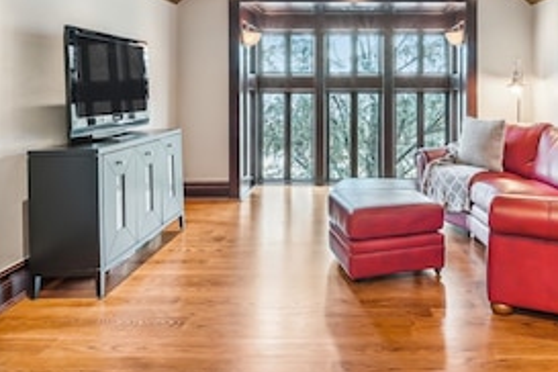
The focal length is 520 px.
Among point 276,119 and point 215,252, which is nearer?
point 215,252

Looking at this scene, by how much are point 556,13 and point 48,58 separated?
4.76m

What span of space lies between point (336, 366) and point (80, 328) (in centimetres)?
148

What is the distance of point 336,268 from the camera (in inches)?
153

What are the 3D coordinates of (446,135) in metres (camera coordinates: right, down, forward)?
(2.50, -0.75, 7.37)

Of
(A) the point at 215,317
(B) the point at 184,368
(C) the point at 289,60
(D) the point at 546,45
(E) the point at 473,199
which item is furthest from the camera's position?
(C) the point at 289,60

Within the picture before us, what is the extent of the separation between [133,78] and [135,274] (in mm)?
1591

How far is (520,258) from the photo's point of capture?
9.22ft

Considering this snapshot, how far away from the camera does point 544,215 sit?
8.70 feet

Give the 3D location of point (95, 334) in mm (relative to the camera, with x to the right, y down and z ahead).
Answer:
(-928, 742, 3122)

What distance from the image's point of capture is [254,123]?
7715 millimetres

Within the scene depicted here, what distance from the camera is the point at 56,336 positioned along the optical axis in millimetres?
3132

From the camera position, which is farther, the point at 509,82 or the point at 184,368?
the point at 509,82

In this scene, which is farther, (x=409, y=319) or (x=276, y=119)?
(x=276, y=119)

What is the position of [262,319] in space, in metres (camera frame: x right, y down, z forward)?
(-0.05, 0.71, 3.12)

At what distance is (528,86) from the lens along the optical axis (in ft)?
19.0

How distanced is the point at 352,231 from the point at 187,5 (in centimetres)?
401

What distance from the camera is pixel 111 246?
12.2 feet

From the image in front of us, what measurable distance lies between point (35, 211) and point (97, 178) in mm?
443

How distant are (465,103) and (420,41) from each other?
1.38 meters

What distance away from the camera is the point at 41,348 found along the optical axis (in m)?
3.00

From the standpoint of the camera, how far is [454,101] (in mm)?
7228

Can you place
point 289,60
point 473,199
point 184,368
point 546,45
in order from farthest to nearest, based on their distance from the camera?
point 289,60, point 546,45, point 473,199, point 184,368
